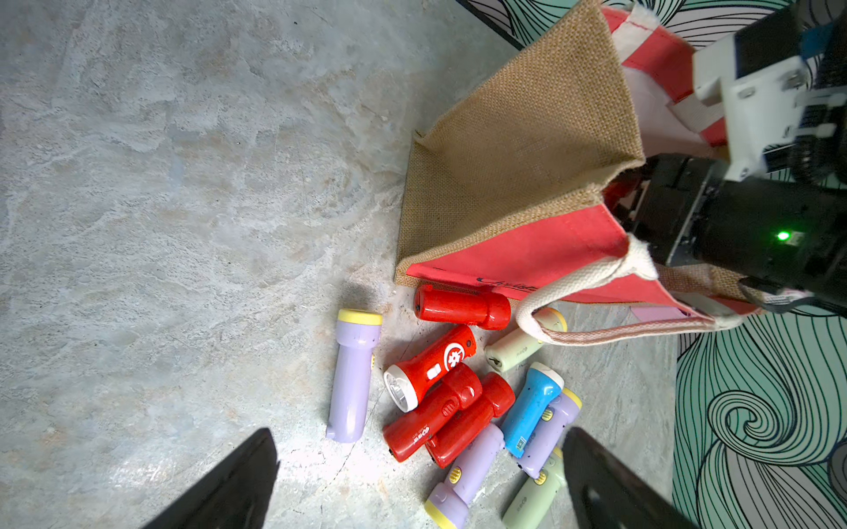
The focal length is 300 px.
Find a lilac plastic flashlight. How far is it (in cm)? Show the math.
Location: (357, 331)
Edge pixels: (335, 374), (370, 379)
Apparent span = sqrt((370 - 335)^2 + (379 - 374)^2) = 35 px
Actual span: about 3.5 cm
Depth = focal length * actual span / apparent span = 300 * 3.5 / 35 = 30.0 cm
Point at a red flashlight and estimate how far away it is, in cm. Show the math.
Location: (457, 392)
Edge pixels: (389, 449), (475, 375)
Apparent span = sqrt((475 - 389)^2 + (449 - 375)^2) = 113 px
Actual span: about 11.9 cm
Depth = focal length * actual span / apparent span = 300 * 11.9 / 113 = 31.6 cm
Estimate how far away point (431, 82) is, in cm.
39.8
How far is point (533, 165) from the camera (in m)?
0.256
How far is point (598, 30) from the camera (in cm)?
17.7
